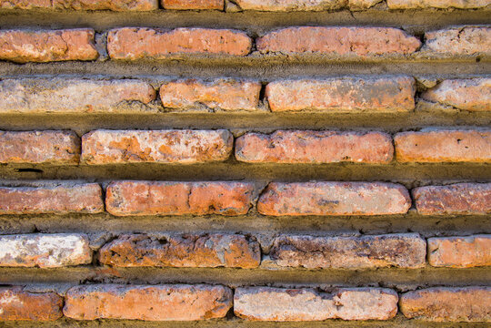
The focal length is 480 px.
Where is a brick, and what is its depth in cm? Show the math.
Location: (146, 302)
Endpoints: (65, 302), (230, 301)
Size in the image = √((230 - 65)² + (302 - 301)²) = 165 px
Real size ≈ 25.0 cm
Depth = focal length × real size / size in the image = 480 × 25.0 / 165 = 72.7 cm
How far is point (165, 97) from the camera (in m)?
0.728
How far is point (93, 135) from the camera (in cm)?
72.7
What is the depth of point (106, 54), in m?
0.737
